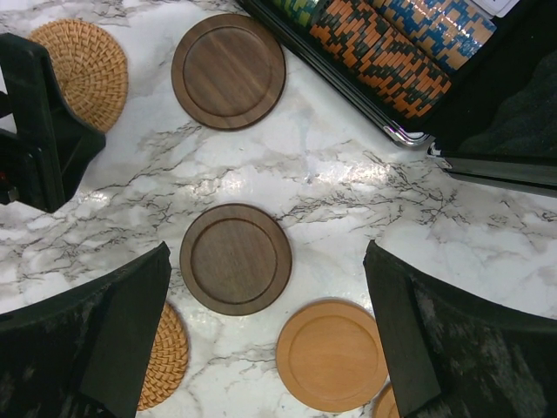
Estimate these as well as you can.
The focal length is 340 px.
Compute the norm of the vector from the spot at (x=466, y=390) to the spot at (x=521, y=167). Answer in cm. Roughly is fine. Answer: 12 cm
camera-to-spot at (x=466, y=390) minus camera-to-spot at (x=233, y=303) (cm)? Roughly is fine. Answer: -20 cm
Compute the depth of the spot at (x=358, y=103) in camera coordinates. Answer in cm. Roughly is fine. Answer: 24 cm
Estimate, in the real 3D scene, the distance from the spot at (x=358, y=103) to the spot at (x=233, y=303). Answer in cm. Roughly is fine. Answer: 18 cm
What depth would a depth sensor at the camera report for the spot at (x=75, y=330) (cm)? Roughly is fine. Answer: 8 cm
